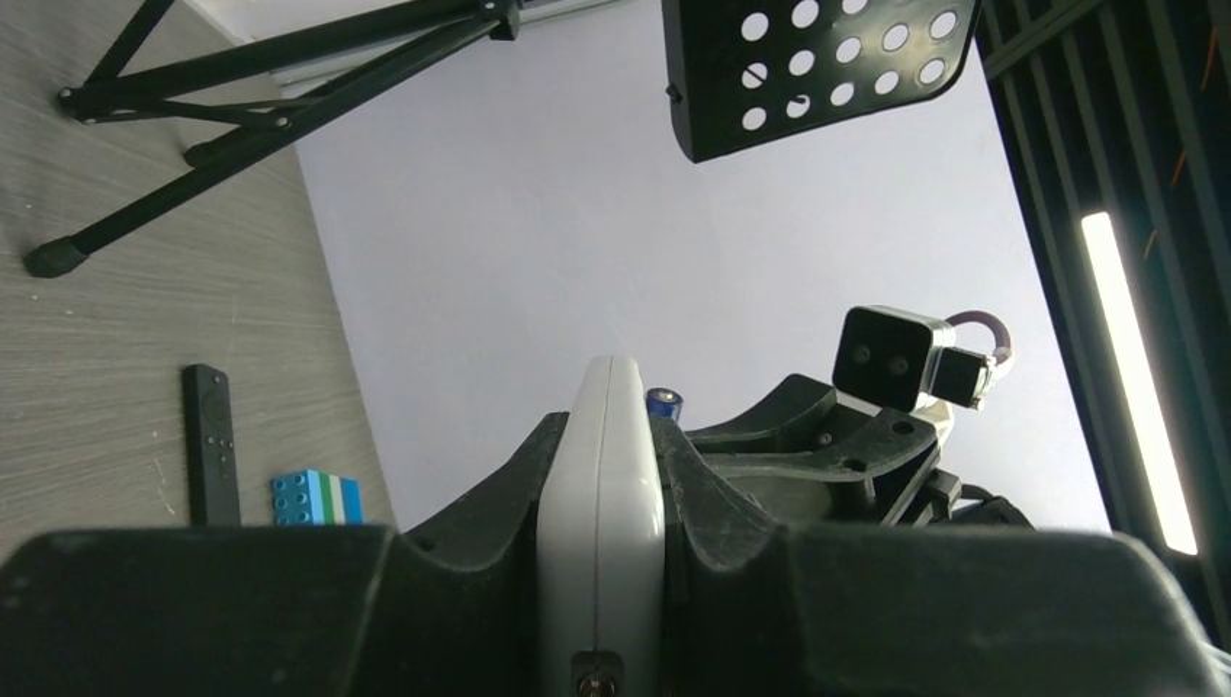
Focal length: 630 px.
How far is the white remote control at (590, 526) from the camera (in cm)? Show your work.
True size ≈ 1.6 cm
Opposite edges: (537, 526), (664, 526)
Apparent size = 664 − 537 = 127 px
Depth = focal length × true size / apparent size = 630 × 1.6 / 127 = 7.9 cm
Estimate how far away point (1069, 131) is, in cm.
220.8
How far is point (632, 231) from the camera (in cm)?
83.4
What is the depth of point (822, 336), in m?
0.853
